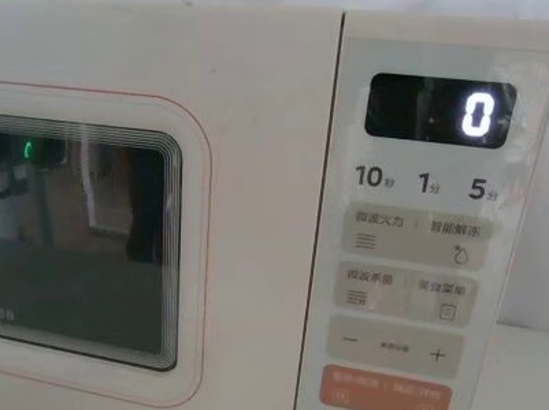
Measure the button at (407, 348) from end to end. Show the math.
Physical size ≈ 5.9 cm
Opposite edges: (327, 335), (461, 357)
Size in pixels = sqrt((461 - 327)^2 + (357 - 335)^2) = 136 px
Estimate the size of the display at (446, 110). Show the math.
Physical size ≈ 5.3 cm
Opposite edges: (368, 102), (511, 117)
Size in pixels = sqrt((511 - 368)^2 + (117 - 102)^2) = 144 px
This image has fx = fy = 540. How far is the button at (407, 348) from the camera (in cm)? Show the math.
Depth = focal length * physical size / size in pixels = 540 * 5.9 / 136 = 23.4 cm
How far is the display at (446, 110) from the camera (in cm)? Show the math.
Depth = focal length * physical size / size in pixels = 540 * 5.3 / 144 = 19.9 cm
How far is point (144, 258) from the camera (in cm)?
26.4
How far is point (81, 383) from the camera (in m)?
0.29
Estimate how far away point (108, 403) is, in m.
0.29
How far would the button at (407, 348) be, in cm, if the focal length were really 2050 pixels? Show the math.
Depth = focal length * physical size / size in pixels = 2050 * 5.9 / 136 = 88.9 cm
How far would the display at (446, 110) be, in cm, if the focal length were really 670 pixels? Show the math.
Depth = focal length * physical size / size in pixels = 670 * 5.3 / 144 = 24.7 cm
